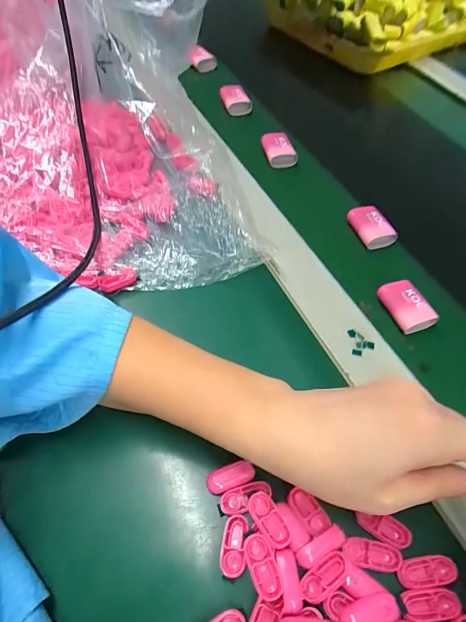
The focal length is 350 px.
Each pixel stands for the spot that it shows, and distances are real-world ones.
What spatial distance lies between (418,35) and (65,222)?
0.692 metres

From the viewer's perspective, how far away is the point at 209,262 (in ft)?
1.125

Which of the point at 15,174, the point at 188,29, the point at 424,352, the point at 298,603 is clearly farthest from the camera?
the point at 188,29

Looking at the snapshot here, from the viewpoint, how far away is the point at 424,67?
0.613m

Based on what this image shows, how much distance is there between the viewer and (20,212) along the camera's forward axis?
333mm

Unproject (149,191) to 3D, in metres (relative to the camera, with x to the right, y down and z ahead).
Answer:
(-0.084, -0.114, 0.376)

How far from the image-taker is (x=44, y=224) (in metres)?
0.339

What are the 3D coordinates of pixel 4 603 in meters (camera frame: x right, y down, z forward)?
(-0.124, 0.160, 0.168)

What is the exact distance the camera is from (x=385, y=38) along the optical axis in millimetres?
653

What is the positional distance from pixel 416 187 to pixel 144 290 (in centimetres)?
54.9

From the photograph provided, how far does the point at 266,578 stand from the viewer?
176mm

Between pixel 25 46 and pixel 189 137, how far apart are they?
0.209 meters

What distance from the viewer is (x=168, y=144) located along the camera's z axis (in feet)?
1.191

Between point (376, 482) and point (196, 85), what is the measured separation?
0.640 metres

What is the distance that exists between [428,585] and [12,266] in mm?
323

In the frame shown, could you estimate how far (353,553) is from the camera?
19.1 centimetres

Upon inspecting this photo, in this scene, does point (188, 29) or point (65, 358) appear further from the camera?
point (188, 29)

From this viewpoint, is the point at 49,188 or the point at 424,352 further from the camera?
the point at 49,188

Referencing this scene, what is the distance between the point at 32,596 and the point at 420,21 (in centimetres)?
96.2

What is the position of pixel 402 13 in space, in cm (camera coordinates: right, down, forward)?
(29.0, -49.5, 67.8)

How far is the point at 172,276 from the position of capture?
33.4 cm

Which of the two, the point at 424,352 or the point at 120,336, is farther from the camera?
the point at 424,352

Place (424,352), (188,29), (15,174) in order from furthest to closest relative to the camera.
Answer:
(188,29)
(15,174)
(424,352)
